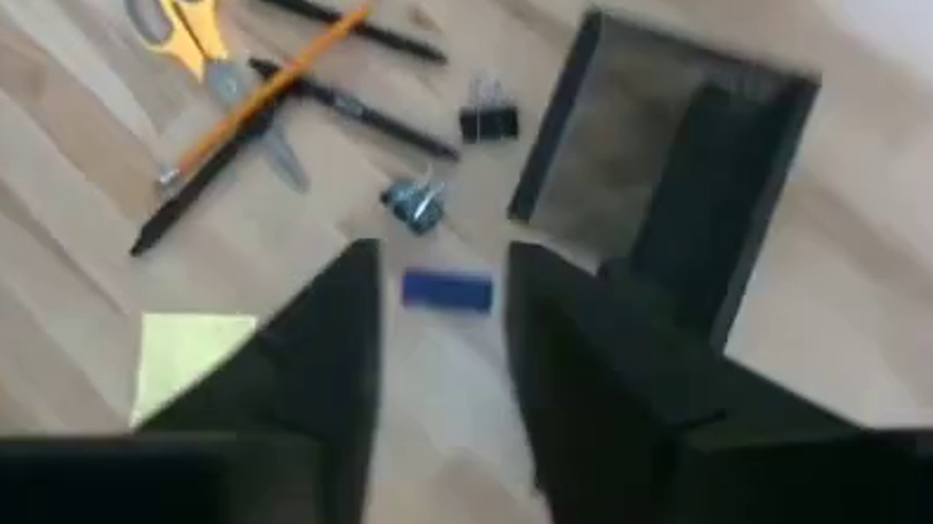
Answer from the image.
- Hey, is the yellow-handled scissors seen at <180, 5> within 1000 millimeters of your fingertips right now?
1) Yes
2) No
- 1) Yes
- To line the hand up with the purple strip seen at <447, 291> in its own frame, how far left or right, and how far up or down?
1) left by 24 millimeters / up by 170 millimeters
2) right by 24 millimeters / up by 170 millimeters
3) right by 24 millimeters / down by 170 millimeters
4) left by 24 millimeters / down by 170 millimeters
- 3) right by 24 millimeters / down by 170 millimeters
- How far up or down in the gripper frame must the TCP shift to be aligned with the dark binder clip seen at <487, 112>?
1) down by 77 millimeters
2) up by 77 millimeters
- 1) down by 77 millimeters
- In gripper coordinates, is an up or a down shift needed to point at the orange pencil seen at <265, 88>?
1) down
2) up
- 1) down
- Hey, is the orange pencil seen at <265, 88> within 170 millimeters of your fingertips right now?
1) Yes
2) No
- 2) No
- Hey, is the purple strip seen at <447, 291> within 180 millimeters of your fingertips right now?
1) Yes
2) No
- 2) No
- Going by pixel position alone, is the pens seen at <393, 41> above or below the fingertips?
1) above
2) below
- 1) above
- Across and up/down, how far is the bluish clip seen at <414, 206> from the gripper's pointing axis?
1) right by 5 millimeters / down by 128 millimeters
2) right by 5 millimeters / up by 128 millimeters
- 1) right by 5 millimeters / down by 128 millimeters
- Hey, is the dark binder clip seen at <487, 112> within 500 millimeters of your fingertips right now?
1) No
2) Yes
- 2) Yes
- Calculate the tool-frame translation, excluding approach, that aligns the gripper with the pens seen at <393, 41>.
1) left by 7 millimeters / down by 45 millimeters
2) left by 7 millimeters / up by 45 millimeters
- 1) left by 7 millimeters / down by 45 millimeters
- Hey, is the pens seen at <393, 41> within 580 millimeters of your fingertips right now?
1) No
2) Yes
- 2) Yes
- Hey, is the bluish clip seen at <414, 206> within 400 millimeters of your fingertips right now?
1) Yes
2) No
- 1) Yes
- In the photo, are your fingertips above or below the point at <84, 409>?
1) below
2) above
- 2) above
